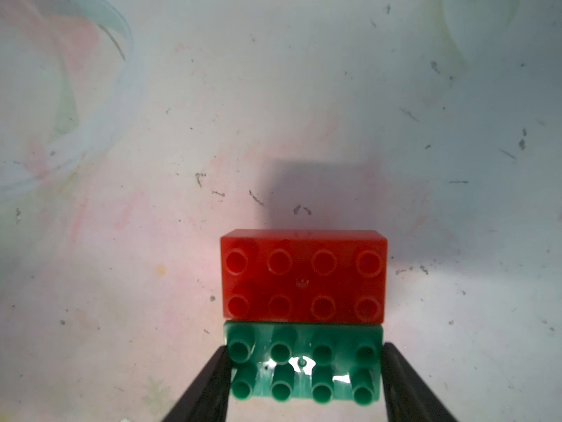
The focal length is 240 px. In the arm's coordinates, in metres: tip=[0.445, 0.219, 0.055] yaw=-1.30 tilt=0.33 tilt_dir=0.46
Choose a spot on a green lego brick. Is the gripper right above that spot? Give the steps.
Green lego brick: at (318, 362)
Going straight down, the gripper lands at: (301, 354)
Offset right in the image ≈ 0.006 m
Offset up in the image ≈ 0.003 m
Image right, in the arm's axes = (cos(yaw), sin(yaw)) = (cos(-1.30), sin(-1.30)) = (0.267, -0.964)
Image up, in the arm's axes = (-sin(yaw), cos(yaw)) = (0.964, 0.267)
Move = offset right * image right + offset up * image up = 0.006 * (0.267, -0.964) + 0.003 * (0.964, 0.267) = (0.004, -0.005) m
Target = tip + move = (0.445, 0.219) + (0.004, -0.005) = (0.449, 0.214) m
Distance to move = sqrt(0.004^2 + (-0.005)^2) = 0.006 m
Lined up (within 0.02 m)? 0.006 < 0.02, so yes
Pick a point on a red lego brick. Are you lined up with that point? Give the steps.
Red lego brick: at (295, 276)
Going straight down, the gripper lands at: (301, 354)
Offset right in the image ≈ -0.002 m
Offset up in the image ≈ 0.033 m
Image right, in the arm's axes = (cos(yaw), sin(yaw)) = (cos(-1.30), sin(-1.30)) = (0.267, -0.964)
Image up, in the arm's axes = (-sin(yaw), cos(yaw)) = (0.964, 0.267)
Move = offset right * image right + offset up * image up = -0.002 * (0.267, -0.964) + 0.033 * (0.964, 0.267) = (0.031, 0.011) m
Target = tip + move = (0.445, 0.219) + (0.031, 0.011) = (0.476, 0.230) m
Distance to move = sqrt(0.031^2 + 0.011^2) = 0.033 m
Lined up (within 0.02 m)? 0.033 >= 0.02, so no
